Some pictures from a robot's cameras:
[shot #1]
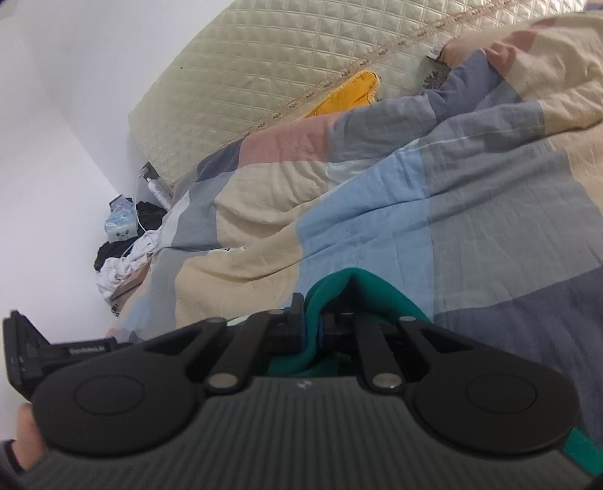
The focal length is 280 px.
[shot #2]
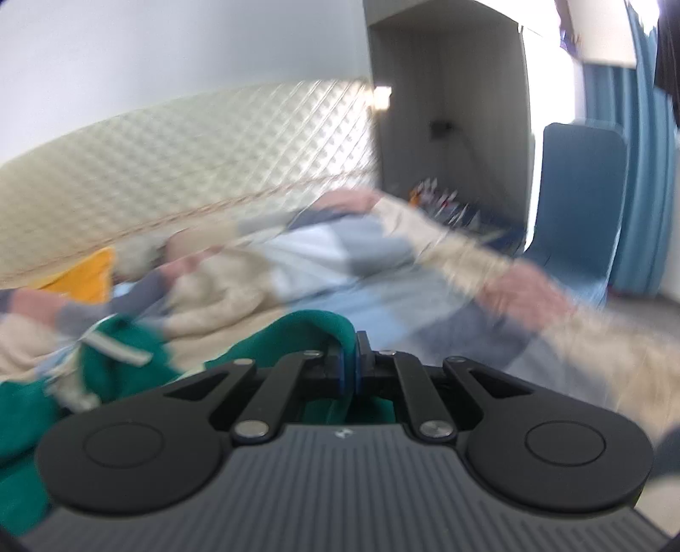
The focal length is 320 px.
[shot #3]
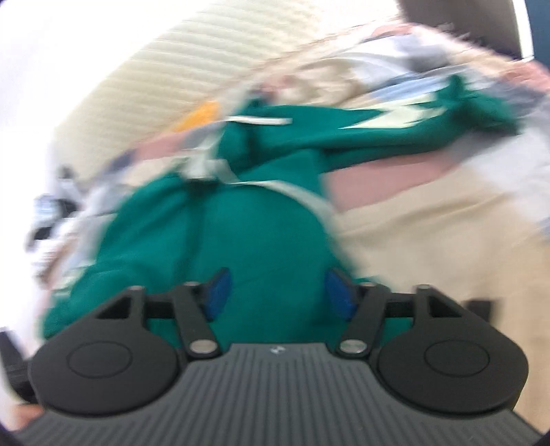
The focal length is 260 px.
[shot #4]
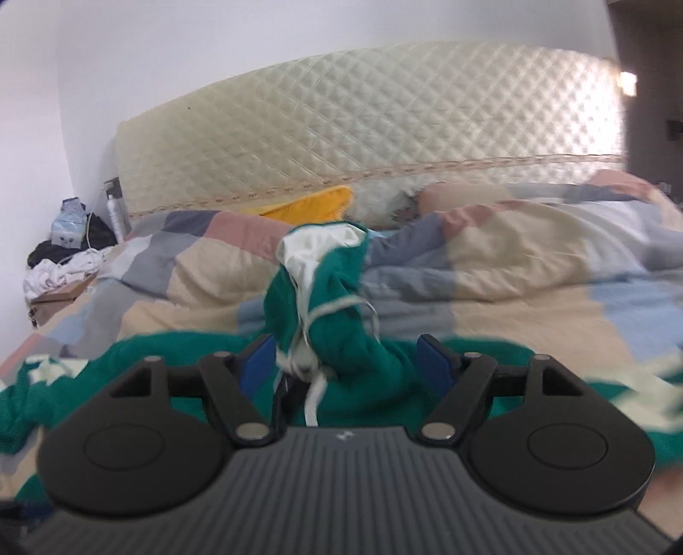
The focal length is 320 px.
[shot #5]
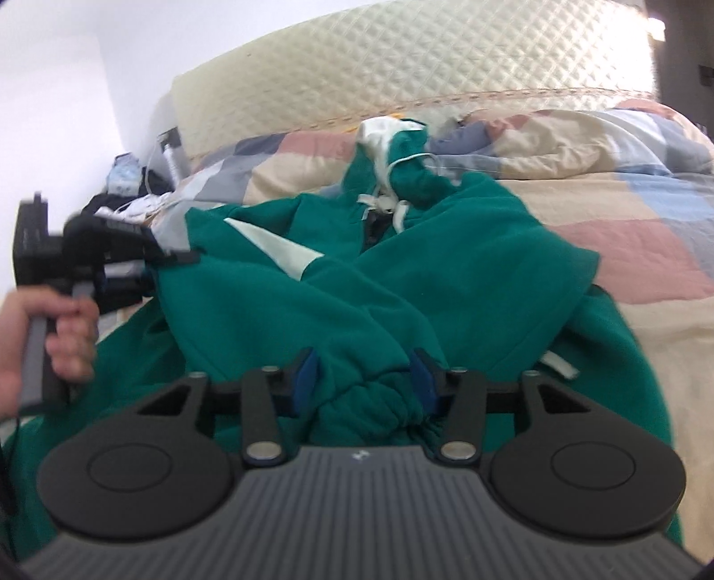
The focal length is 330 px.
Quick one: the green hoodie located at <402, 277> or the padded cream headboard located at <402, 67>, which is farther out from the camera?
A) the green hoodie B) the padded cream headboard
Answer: B)
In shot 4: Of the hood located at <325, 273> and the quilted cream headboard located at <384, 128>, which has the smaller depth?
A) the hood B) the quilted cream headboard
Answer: A)
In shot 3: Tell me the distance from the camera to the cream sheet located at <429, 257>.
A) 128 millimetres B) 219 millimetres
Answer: B)
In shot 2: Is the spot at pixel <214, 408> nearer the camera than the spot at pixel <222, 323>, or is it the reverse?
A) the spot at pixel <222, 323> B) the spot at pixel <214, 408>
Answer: B)
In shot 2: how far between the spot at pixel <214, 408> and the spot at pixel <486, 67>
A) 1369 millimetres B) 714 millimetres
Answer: A)
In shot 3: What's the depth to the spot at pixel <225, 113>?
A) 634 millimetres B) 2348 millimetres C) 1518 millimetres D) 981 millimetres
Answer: D)
